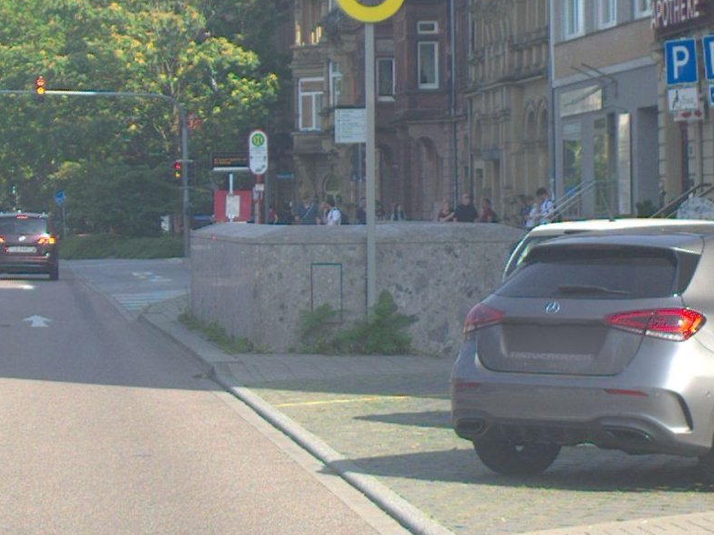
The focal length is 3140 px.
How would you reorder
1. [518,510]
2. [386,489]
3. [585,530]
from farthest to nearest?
[386,489]
[518,510]
[585,530]

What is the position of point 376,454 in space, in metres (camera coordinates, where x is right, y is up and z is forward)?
(0.12, -1.15, 19.48)

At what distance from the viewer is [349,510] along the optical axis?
16.1 metres

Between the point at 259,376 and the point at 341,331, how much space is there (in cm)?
374

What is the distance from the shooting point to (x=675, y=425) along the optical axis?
1635 cm

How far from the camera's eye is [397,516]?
15744 millimetres

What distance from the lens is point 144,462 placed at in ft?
62.1

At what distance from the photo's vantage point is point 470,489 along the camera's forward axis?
1700 centimetres

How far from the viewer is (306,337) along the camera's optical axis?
107 feet

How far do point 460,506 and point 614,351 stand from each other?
1328 mm

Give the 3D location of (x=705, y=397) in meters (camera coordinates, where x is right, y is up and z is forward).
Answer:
(1.80, -0.66, 16.33)

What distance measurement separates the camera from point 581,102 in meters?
79.2

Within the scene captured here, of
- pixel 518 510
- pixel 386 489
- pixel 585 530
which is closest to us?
pixel 585 530

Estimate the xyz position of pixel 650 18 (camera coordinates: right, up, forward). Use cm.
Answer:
(656, 552, 7040)

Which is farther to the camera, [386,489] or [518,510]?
[386,489]

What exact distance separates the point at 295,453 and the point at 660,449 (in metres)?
3.95

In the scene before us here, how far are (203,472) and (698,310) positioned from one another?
3353 millimetres

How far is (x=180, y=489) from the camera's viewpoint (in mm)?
17059

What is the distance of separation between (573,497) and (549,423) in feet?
1.68

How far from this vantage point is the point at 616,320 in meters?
16.7

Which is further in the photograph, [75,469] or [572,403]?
[75,469]

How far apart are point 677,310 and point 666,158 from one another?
52763 millimetres
